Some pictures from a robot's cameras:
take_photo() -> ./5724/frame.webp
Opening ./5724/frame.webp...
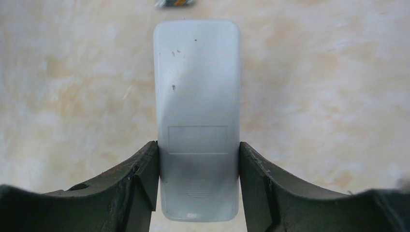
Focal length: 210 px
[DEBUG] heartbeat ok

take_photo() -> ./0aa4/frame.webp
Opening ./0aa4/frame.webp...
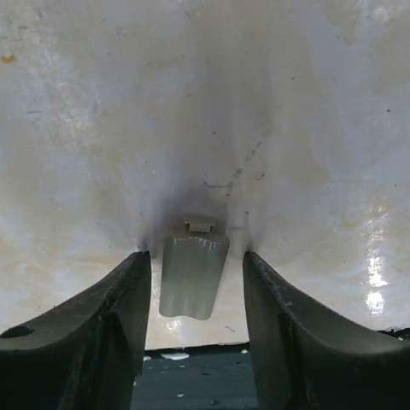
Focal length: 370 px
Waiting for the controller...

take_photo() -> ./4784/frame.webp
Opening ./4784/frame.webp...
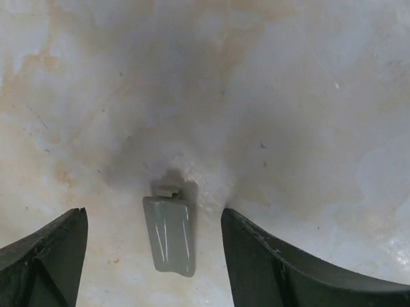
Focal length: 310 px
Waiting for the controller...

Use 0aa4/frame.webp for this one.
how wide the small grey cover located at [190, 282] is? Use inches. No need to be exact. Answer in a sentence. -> The small grey cover located at [190, 282] measures 1 inch across.
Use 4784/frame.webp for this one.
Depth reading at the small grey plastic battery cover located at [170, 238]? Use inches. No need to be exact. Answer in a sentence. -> The small grey plastic battery cover located at [170, 238] lies at roughly 6 inches from the camera.
